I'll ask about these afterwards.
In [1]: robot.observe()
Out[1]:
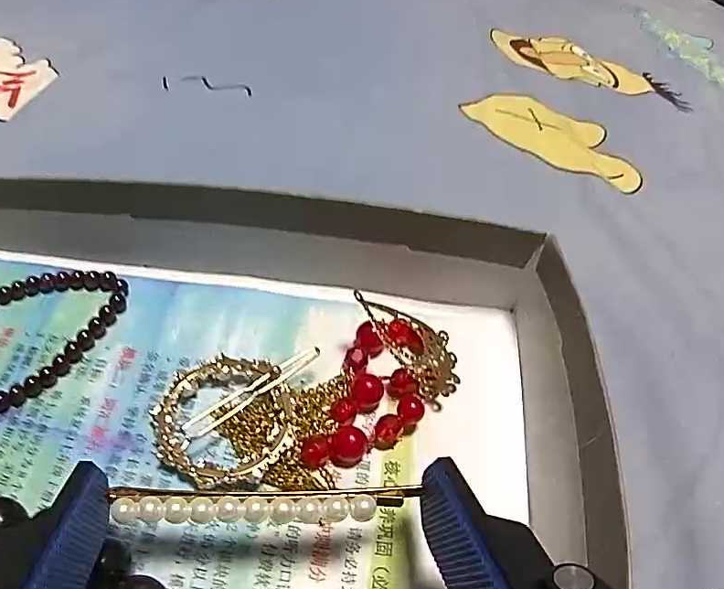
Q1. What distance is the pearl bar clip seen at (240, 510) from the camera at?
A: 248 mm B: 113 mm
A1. B

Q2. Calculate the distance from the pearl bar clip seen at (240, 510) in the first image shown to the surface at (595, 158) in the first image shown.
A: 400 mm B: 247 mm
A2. B

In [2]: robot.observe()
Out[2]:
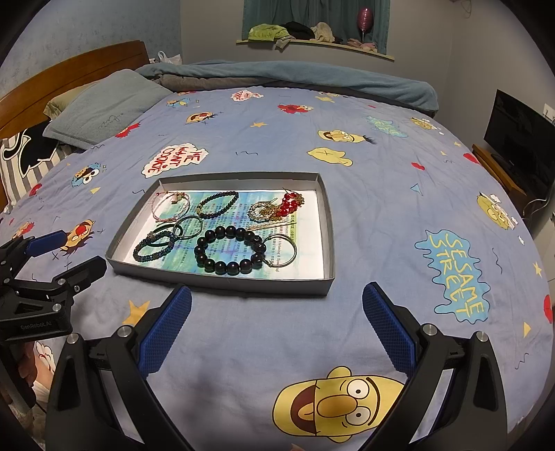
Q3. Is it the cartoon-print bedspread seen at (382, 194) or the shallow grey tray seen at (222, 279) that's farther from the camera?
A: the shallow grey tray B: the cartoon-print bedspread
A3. B

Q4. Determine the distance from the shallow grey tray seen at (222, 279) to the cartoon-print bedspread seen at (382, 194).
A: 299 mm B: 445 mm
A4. A

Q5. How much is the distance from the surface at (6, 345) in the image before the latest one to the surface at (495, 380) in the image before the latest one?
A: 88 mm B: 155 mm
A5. B

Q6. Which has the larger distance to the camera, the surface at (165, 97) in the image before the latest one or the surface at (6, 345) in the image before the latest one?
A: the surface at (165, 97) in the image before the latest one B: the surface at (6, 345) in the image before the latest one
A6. A

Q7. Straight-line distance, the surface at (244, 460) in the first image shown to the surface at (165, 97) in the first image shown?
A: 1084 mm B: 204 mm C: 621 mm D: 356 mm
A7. B

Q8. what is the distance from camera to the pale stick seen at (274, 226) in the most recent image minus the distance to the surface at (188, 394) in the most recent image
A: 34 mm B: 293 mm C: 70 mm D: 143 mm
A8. D

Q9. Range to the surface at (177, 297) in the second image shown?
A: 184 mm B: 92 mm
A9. B

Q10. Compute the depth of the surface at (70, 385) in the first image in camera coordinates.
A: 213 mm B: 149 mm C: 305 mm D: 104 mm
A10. B

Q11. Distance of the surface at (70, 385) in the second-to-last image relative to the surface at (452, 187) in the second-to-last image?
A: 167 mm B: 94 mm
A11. A

